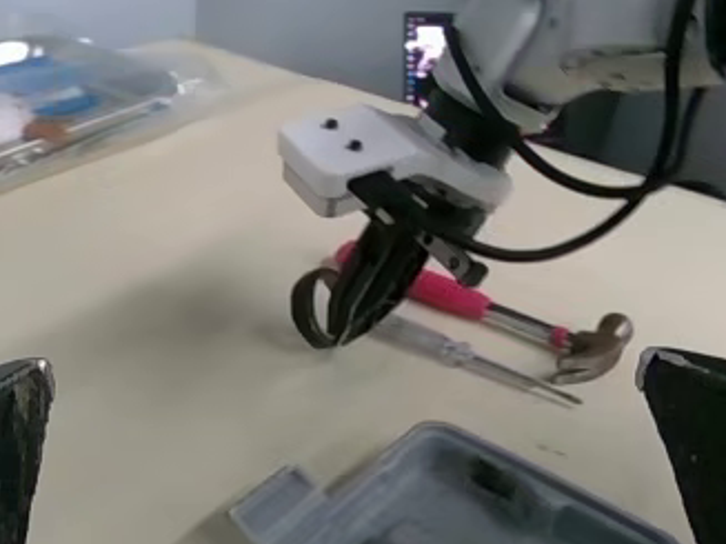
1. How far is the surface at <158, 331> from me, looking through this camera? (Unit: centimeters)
about 43.7 centimeters
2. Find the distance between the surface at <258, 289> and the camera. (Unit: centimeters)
about 49.0 centimeters
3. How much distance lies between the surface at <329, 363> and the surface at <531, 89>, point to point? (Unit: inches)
about 6.3 inches
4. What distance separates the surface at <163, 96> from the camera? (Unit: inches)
about 27.6 inches
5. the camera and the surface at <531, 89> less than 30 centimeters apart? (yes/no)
no
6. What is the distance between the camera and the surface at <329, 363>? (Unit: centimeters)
about 43.5 centimeters
